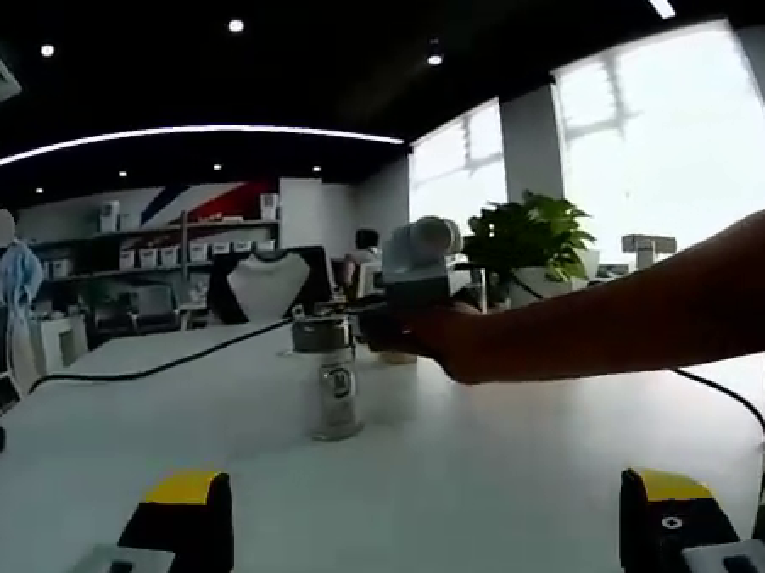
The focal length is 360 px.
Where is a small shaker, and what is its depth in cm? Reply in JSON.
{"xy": [321, 338], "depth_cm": 23.3}
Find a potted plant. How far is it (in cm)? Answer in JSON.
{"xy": [528, 241], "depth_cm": 98.1}
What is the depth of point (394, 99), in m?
3.322
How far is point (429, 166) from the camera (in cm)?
401.7
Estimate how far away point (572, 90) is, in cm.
233.5
